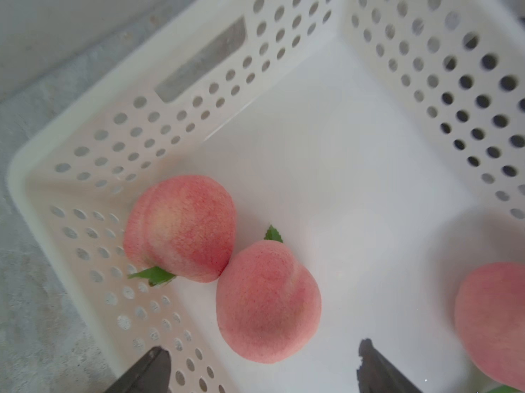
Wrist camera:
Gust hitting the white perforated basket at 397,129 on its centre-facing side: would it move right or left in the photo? Right
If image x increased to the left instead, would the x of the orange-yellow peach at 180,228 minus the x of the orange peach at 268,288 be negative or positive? Positive
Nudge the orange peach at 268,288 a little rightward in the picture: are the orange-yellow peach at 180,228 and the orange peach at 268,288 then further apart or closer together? Further apart
